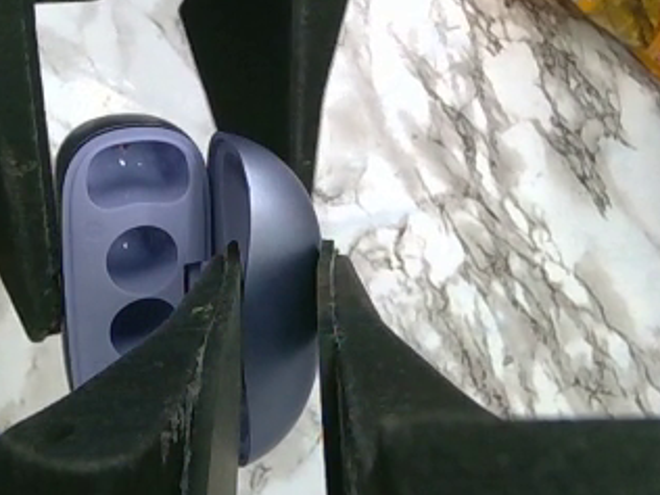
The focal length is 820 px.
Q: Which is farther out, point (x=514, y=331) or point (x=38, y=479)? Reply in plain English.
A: In terms of distance to the camera, between point (x=514, y=331) and point (x=38, y=479) the larger belongs to point (x=514, y=331).
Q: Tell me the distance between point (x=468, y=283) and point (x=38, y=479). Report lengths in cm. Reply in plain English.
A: Point (x=468, y=283) and point (x=38, y=479) are 43.5 cm apart.
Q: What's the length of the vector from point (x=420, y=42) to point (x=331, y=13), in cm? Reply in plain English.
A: Taking depth into account, point (x=420, y=42) and point (x=331, y=13) are 36.0 cm apart.
